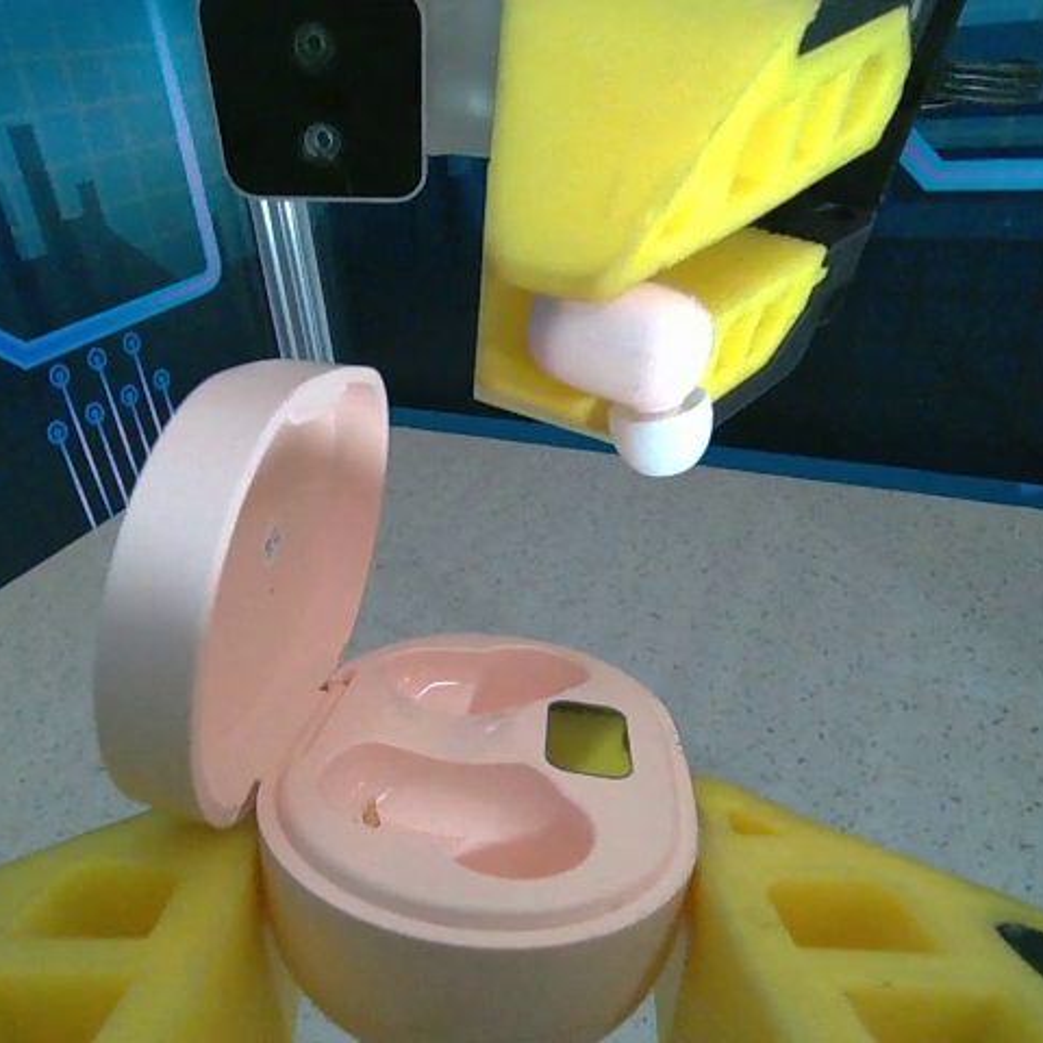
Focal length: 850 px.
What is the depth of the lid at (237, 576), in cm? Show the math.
Real size: about 4.0 cm
Endpoints: (173, 811), (296, 363)
Size in the image = sqrt((296 - 173)^2 + (811 - 363)^2) = 465 px
Depth = focal length * real size / size in the image = 850 * 4.0 / 465 = 7.3 cm
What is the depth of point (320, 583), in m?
0.096
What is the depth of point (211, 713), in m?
0.070
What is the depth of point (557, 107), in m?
0.088
